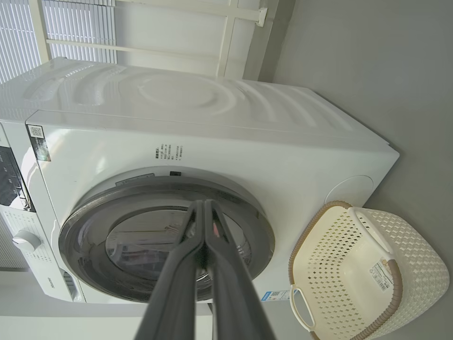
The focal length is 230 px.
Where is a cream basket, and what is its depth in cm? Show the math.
Location: (370, 274)
Edge pixels: (301, 324), (410, 226)
Apparent span = sqrt((410 - 301)^2 + (324 - 226)^2) = 147 px
Actual span ≈ 31.6 cm
Depth = focal length * actual span / apparent span = 230 * 31.6 / 147 = 49.4 cm
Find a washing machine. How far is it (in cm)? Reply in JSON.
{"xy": [105, 142], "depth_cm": 39.5}
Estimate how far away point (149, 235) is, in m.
0.54
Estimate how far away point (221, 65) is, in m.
1.24
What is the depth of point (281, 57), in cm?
106.6
